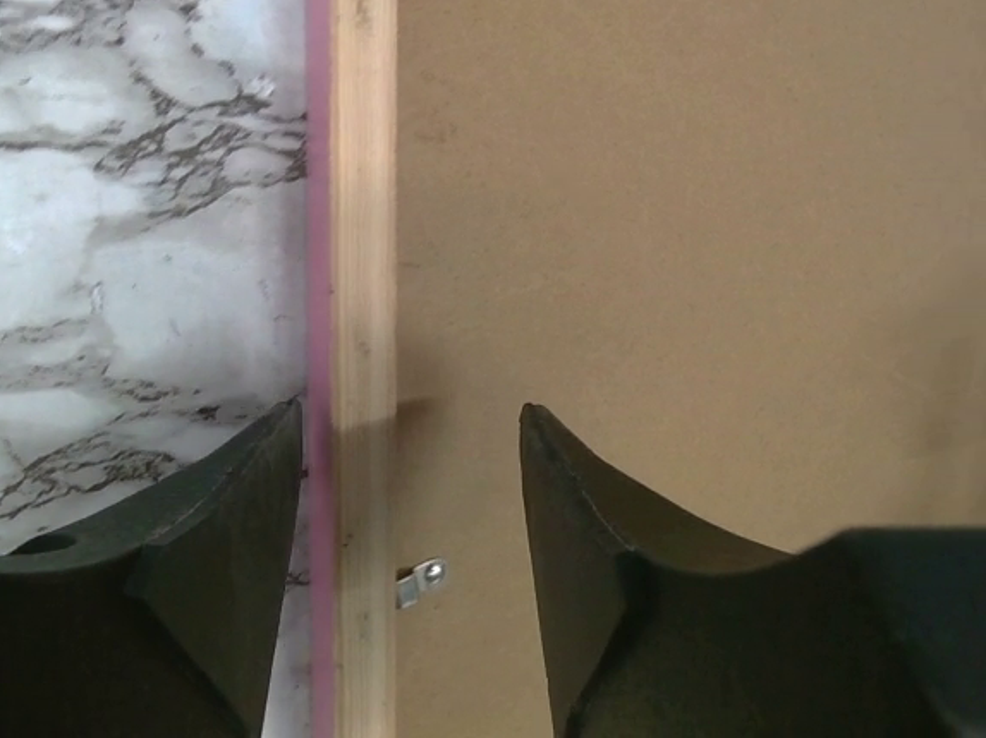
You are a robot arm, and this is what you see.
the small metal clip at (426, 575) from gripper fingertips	54 millimeters
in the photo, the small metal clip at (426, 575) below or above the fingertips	below
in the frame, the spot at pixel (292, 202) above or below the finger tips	above
